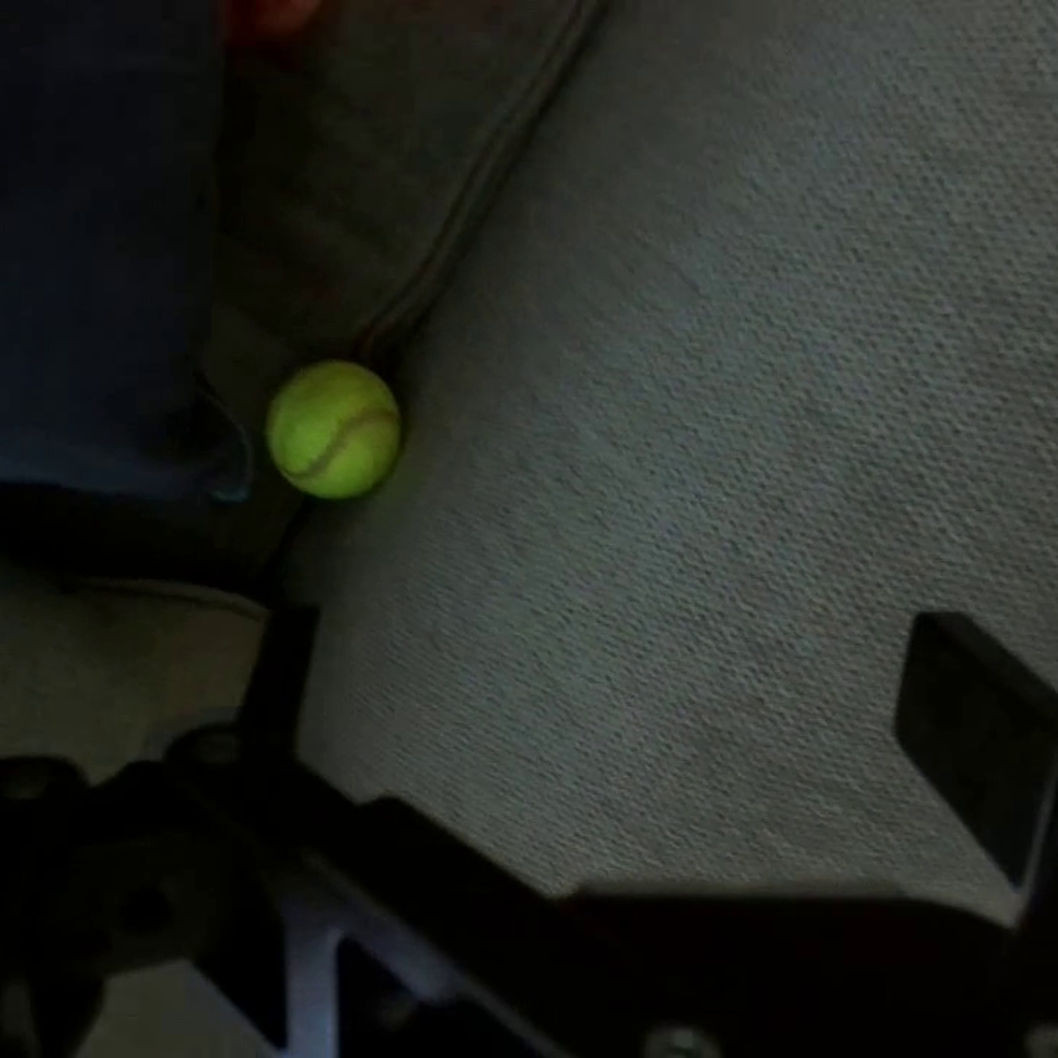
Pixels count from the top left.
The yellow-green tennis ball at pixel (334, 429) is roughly 2.4 in across.
